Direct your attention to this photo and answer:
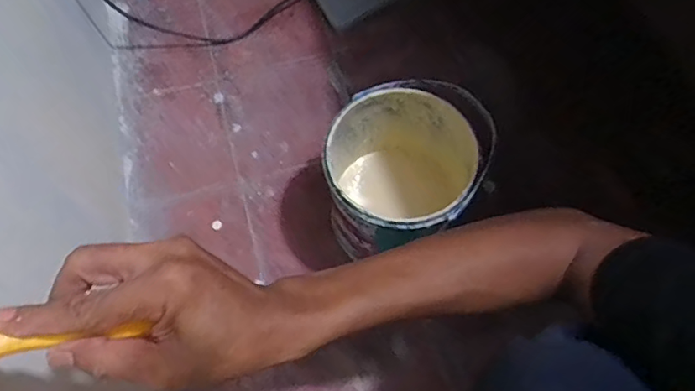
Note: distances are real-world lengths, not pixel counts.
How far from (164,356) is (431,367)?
45.9 centimetres

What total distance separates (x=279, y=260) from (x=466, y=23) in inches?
19.47

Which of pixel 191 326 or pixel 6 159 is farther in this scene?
pixel 6 159

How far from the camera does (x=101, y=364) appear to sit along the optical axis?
27.2 centimetres

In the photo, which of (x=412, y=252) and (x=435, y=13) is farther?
(x=435, y=13)

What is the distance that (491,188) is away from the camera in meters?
0.805

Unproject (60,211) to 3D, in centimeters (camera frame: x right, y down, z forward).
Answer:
(-29.8, 1.6, 54.1)

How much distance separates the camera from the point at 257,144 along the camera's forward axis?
2.691 ft

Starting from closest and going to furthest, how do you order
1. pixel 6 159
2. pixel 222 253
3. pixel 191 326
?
pixel 191 326, pixel 6 159, pixel 222 253

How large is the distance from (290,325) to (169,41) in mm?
733

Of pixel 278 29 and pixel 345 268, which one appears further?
pixel 278 29

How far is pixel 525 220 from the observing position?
395mm

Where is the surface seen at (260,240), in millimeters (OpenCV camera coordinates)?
(-126, 65, 752)

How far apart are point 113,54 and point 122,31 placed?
0.058m

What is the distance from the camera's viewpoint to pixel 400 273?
0.354 m

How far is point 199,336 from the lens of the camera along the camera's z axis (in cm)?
27.3

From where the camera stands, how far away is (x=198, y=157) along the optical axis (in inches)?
31.98

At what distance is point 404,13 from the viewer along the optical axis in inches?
37.39

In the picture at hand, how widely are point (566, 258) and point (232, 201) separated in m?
0.523

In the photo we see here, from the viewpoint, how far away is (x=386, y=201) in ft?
2.492

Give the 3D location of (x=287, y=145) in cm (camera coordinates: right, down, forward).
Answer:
(-9.5, -7.9, 82.5)

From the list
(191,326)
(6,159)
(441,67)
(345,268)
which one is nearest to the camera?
(191,326)

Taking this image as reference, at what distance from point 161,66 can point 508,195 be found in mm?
611
